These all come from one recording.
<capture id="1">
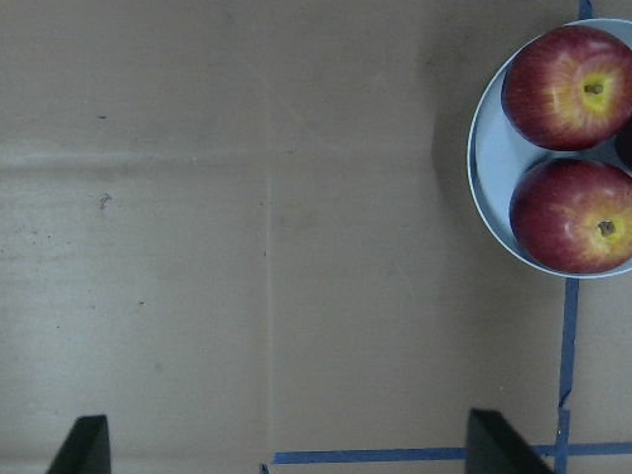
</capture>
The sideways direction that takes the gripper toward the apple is right.
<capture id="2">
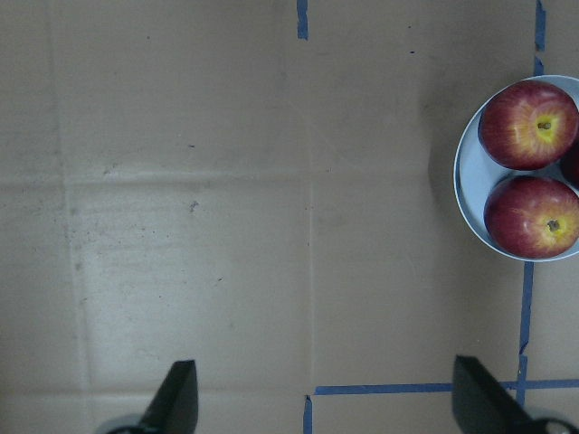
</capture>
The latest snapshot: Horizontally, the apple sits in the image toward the right.
